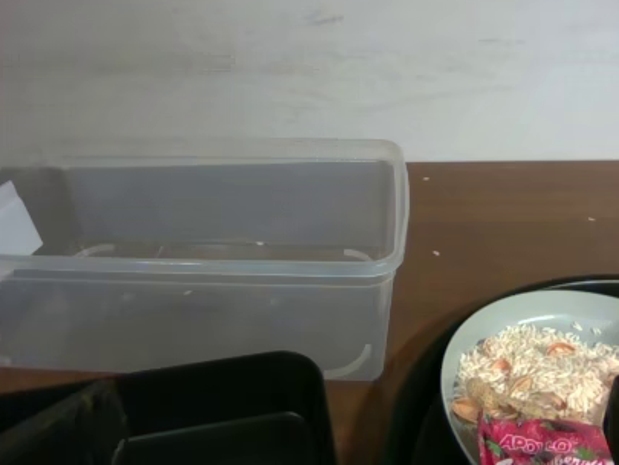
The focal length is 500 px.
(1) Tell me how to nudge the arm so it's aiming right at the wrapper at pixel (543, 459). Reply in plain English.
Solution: Correction is 83 mm right and 128 mm down.
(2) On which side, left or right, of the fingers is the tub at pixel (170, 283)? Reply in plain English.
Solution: I'm going with left.
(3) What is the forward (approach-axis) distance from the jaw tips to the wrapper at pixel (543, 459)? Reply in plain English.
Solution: 91 mm along the approach axis.
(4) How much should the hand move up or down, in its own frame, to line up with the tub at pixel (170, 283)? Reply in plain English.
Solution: You'd move 72 mm down.
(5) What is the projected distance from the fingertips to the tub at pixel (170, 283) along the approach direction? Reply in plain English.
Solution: 156 mm more.
